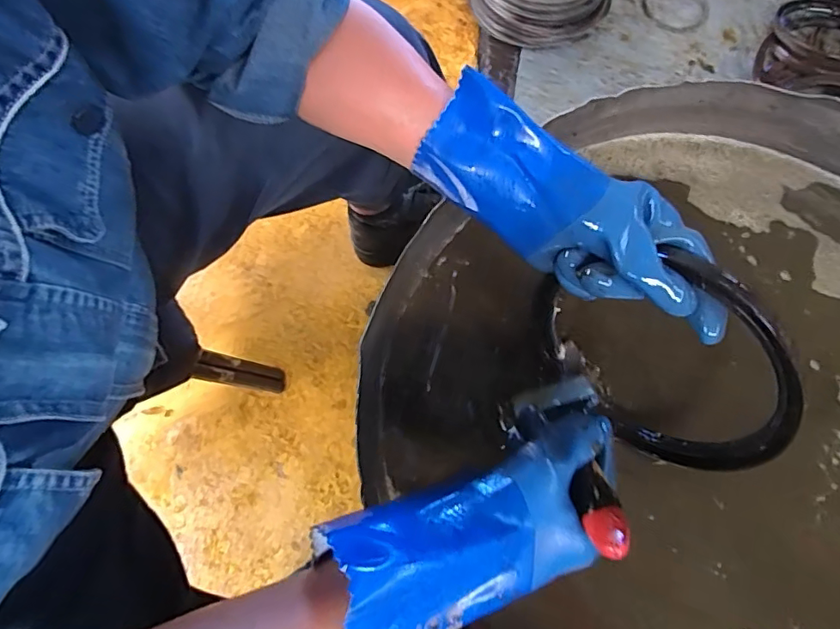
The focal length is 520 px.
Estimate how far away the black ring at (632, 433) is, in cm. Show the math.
Opposite edges: (545, 353), (791, 355)
Real size ≈ 18.1 cm
Apparent size = √((791 - 545)² + (355 - 353)²) = 246 px
Distance from the camera = focal length · real size / apparent size = 520 · 18.1 / 246 = 38.3 cm
